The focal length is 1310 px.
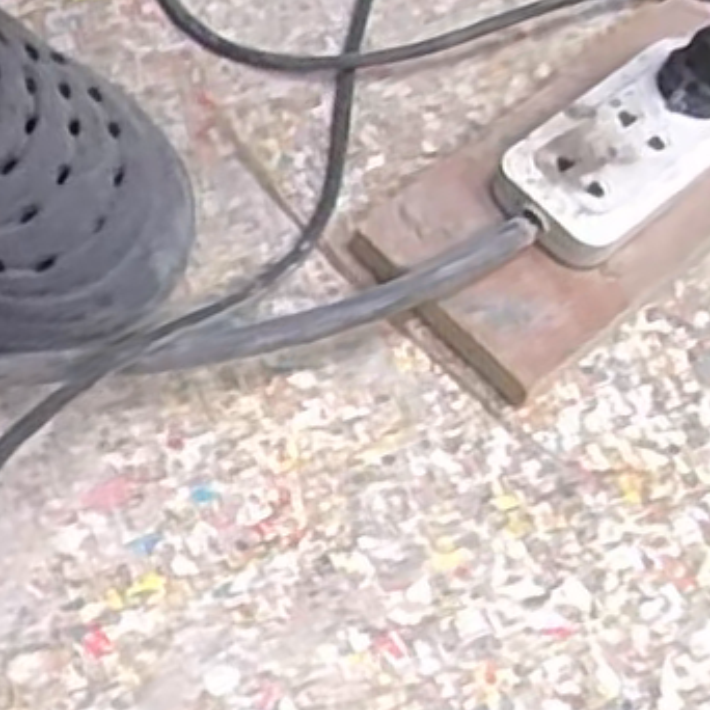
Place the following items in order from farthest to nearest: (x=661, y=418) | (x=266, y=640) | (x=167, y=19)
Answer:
(x=167, y=19) → (x=661, y=418) → (x=266, y=640)

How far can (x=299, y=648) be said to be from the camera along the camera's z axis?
1.600 feet

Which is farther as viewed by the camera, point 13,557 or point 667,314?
point 667,314

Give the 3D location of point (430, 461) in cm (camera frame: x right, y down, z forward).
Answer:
(3.0, 4.2, 52.6)

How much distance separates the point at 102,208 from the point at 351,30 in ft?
0.623

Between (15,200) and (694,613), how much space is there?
11.86 inches

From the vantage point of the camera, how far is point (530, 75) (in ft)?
2.047

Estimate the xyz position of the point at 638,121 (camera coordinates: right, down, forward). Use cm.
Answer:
(12.0, -10.0, 56.8)

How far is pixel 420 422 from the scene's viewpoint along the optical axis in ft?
1.751

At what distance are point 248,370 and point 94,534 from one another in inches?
3.63

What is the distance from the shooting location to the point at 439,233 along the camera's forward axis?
0.558 m

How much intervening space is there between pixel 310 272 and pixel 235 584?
143 mm

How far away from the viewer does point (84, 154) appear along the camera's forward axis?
1.663ft

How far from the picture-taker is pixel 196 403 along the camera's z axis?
52.6 cm

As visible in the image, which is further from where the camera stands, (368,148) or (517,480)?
(368,148)

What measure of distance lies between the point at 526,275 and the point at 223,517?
0.164 m

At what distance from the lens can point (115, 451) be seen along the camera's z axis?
514mm

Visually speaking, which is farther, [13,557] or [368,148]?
[368,148]

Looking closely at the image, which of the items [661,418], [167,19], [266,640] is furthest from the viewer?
[167,19]

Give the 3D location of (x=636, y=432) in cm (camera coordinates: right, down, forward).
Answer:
(11.3, 3.1, 54.3)

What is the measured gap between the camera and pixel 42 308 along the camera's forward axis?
0.486m

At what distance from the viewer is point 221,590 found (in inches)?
19.36

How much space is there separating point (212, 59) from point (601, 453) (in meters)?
0.251
